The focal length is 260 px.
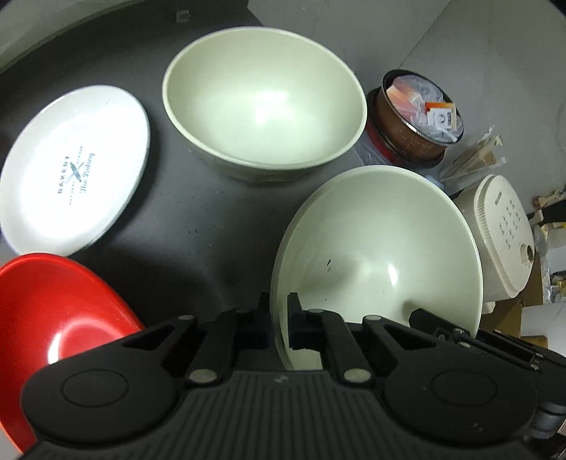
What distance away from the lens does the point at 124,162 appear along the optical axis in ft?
0.622

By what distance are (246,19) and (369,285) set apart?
38.5 cm

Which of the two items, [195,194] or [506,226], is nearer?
[195,194]

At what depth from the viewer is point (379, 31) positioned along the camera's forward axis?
1.537ft

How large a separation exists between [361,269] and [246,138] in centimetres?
15.4

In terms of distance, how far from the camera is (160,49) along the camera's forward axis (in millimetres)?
245

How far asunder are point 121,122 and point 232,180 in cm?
12.1

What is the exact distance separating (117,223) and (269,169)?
0.461ft

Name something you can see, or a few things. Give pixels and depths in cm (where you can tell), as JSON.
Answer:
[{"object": "printed white plate", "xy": [71, 173], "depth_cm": 18.5}, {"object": "dark desk", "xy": [198, 226], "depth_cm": 20.8}, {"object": "red bowl", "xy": [53, 304]}, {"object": "pale green bowl", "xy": [382, 255], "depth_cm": 19.0}]

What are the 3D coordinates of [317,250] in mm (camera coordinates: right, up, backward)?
(26, -10, -178)

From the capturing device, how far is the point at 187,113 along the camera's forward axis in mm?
183

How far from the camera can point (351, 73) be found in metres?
0.186

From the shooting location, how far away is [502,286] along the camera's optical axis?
294 millimetres

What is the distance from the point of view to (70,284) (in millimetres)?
124

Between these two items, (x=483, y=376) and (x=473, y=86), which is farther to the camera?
(x=473, y=86)

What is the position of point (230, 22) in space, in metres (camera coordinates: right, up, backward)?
(-0.070, 0.303, -0.280)

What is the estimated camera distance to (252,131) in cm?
23.7

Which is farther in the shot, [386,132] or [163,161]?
[386,132]
